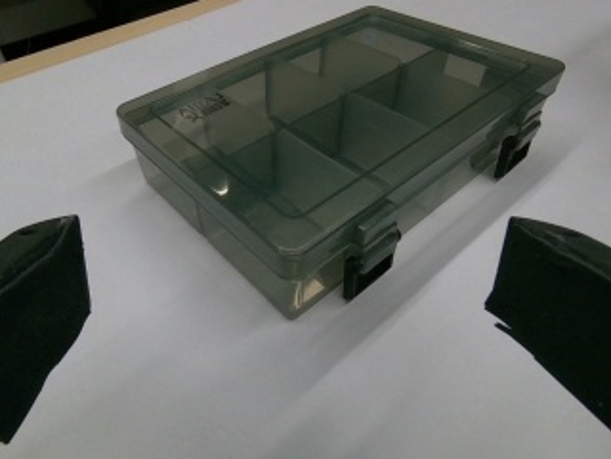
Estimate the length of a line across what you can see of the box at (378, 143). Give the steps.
Real span ~ 21.1 cm
Opposite edges: (186, 221), (563, 70)
Span in the image = sqrt((563 - 186)**2 + (221 - 70)**2) = 406 px
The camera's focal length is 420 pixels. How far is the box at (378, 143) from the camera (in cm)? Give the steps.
Depth = focal length * real span / span in the image = 420 * 21.1 / 406 = 21.8 cm
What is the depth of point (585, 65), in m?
0.308
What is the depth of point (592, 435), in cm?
13.7
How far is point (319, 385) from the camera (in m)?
0.153
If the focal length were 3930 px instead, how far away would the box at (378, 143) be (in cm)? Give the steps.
Depth = focal length * real span / span in the image = 3930 * 21.1 / 406 = 204.2 cm
